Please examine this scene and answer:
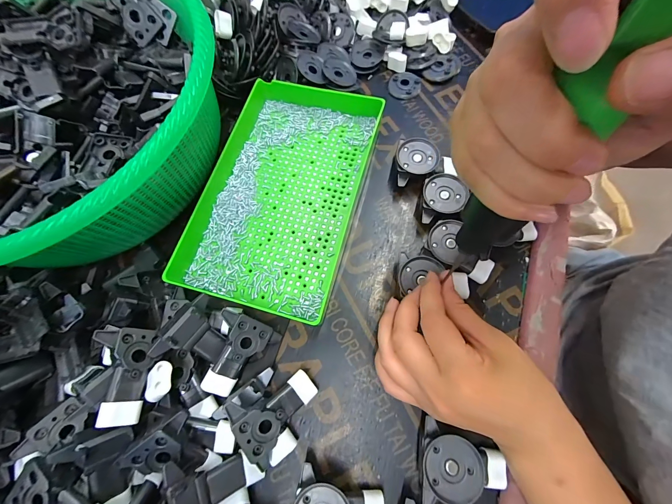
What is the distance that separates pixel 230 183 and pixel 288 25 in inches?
8.65

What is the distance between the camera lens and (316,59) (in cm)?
34.5

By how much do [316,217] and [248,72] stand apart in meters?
0.19

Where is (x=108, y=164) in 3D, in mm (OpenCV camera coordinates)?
(-199, -76, 252)

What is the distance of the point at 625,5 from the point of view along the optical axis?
0.08 metres

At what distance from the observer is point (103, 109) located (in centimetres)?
25.8

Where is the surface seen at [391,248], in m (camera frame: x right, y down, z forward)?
(0.057, -0.004, 0.293)

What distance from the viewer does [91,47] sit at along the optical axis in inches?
10.43

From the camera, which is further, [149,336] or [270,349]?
[270,349]

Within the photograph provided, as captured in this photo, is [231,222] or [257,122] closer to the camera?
[231,222]

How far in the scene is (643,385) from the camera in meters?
0.20

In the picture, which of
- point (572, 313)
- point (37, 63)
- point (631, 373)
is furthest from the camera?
point (572, 313)

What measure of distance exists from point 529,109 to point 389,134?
0.26 meters

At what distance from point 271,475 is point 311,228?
215 millimetres

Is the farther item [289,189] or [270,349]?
[289,189]

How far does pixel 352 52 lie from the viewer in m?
0.37

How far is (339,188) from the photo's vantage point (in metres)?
0.30

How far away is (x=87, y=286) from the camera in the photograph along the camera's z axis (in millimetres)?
262

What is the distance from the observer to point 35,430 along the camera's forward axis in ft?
0.70

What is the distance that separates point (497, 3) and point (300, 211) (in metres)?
0.37

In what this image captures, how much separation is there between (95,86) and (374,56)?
0.31m

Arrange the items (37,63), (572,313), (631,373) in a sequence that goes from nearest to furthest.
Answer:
(631,373) < (37,63) < (572,313)

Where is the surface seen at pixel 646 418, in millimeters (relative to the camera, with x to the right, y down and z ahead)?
(203, 109, 188)
